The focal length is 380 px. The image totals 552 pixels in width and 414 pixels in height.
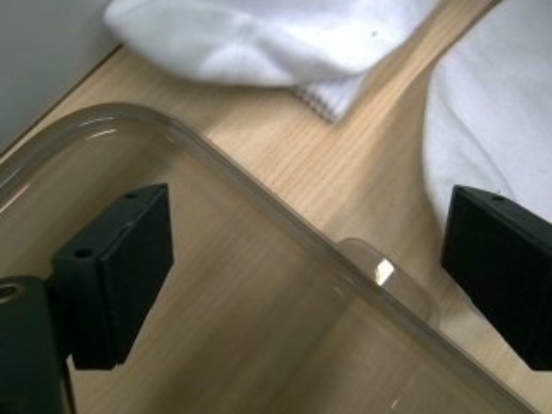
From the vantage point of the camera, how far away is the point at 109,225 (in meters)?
0.077

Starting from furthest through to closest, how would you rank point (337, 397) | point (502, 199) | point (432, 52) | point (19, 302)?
point (432, 52) → point (337, 397) → point (502, 199) → point (19, 302)

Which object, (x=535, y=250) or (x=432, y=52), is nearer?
(x=535, y=250)

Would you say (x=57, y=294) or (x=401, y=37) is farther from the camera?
(x=401, y=37)

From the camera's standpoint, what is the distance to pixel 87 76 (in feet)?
0.424

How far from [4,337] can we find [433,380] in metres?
0.123

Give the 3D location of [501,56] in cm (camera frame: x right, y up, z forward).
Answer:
(9.7, 6.5, 15.8)

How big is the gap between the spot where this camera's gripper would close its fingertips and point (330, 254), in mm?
20

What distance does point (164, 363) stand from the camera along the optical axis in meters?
0.115

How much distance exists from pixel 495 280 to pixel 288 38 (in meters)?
0.097

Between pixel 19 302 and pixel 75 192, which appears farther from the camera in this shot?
pixel 75 192

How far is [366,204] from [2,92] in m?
0.116

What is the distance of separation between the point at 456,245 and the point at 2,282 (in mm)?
99

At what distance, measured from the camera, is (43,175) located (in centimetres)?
12.2

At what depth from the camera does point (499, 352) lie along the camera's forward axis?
13.1cm

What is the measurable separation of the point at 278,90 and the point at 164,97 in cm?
4.1

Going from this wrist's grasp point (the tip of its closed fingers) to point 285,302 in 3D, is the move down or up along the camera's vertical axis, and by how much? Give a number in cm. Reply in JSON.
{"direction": "down", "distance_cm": 2.4}

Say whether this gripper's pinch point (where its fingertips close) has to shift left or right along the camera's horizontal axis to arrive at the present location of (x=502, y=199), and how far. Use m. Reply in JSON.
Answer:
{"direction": "right", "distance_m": 0.043}

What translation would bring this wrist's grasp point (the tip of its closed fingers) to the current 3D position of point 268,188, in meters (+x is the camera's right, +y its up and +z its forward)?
(-0.014, 0.014, 0.017)

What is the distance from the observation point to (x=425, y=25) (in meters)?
0.156

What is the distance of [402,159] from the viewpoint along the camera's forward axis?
0.141 meters

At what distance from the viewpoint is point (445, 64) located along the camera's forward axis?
0.493ft

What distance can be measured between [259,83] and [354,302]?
8.1 centimetres

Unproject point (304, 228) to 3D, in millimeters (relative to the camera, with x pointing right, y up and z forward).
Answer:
(10, -7, 130)

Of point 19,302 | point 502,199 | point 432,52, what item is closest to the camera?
point 19,302

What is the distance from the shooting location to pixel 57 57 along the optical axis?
110 millimetres

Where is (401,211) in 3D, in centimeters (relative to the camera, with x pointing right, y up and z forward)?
(4.6, -0.2, 13.7)
